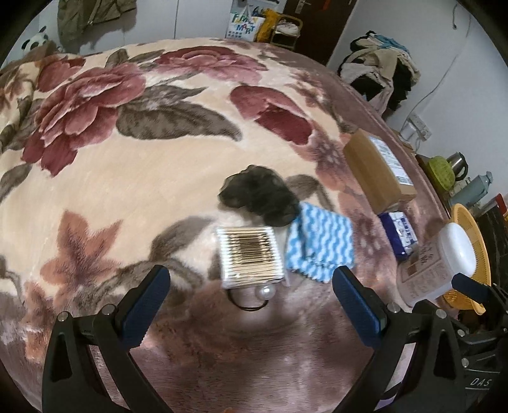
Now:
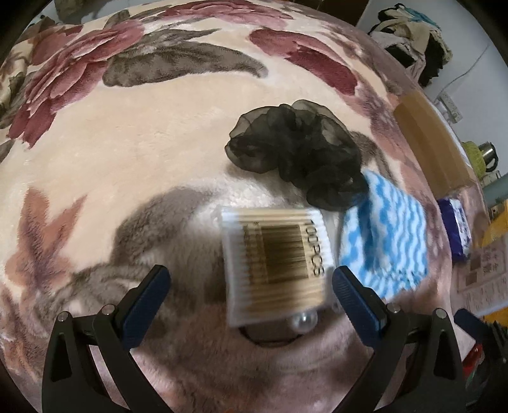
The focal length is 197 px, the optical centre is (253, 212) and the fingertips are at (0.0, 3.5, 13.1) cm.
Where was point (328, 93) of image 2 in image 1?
[283, 149]
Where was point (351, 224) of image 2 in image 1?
[292, 234]
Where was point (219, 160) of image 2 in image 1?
[213, 201]
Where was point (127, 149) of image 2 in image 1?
[148, 191]
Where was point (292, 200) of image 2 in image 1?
[256, 222]
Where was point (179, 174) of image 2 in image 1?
[189, 209]
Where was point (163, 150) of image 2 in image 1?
[176, 193]
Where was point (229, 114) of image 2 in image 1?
[217, 170]
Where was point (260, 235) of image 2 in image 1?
[238, 240]
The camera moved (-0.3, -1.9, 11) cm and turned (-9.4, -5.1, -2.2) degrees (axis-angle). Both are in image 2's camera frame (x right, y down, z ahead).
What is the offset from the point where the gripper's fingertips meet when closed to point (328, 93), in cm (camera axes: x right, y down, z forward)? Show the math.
Same point in image 1: (283, 149)
Lens distortion: too large to triangulate
Estimated depth ≈ 19.9 cm
Right of the camera ≈ 9.3 cm
Down from the camera ≈ -14.7 cm
Offset = (right, down, depth) − fingertips = (9.3, -14.7, 19.9) − (0.0, 3.5, 13.1) = (9.3, -18.2, 6.8) cm
Between the fingers? no
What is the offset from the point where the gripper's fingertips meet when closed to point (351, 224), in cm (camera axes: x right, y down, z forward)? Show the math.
Same point in image 1: (292, 234)
Lens distortion: too large to triangulate
Estimated depth ≈ 14.0 cm
Right of the camera ≈ 7.6 cm
Down from the camera ≈ 1.0 cm
Offset = (right, down, depth) − fingertips = (7.6, 1.0, 14.0) − (0.0, 3.5, 13.1) = (7.6, -2.5, 0.9) cm
Between the fingers? no
